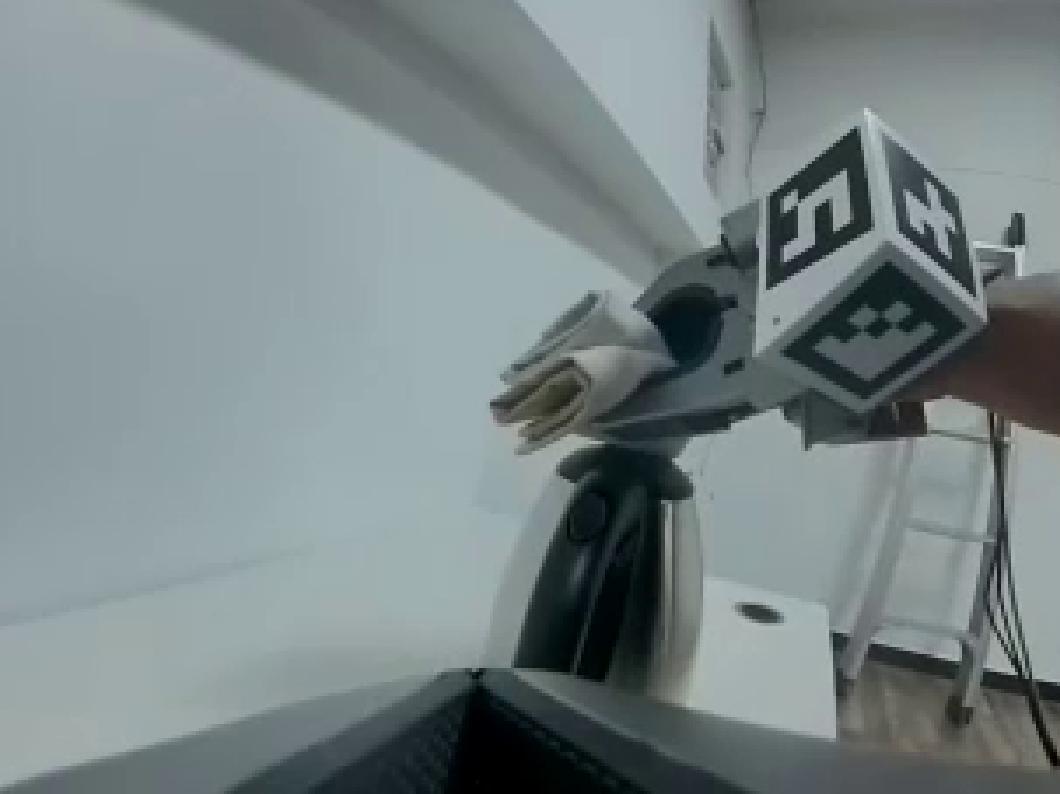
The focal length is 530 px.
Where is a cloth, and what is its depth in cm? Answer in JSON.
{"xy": [603, 348], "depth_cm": 25.4}
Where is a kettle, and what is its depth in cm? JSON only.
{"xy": [603, 575], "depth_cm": 25.4}
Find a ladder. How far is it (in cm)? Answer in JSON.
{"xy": [953, 533], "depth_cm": 165.3}
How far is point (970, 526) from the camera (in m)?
1.642
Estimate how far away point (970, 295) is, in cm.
14.2
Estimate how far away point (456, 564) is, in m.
0.666
